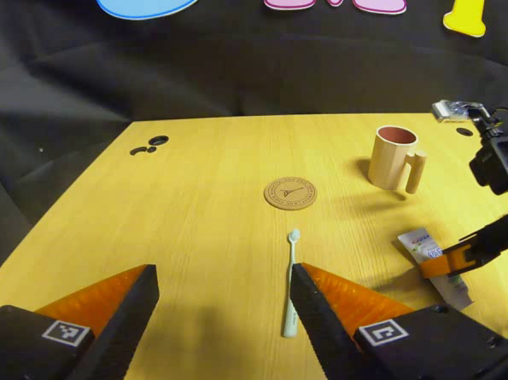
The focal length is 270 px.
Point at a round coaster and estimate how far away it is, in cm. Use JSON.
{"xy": [291, 192], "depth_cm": 44.4}
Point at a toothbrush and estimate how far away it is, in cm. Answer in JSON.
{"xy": [295, 234], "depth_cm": 35.5}
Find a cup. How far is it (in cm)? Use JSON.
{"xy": [398, 156], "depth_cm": 38.0}
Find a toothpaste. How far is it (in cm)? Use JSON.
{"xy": [417, 241], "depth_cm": 28.5}
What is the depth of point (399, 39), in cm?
53.1
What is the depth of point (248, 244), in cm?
35.0
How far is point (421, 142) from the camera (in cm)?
52.0
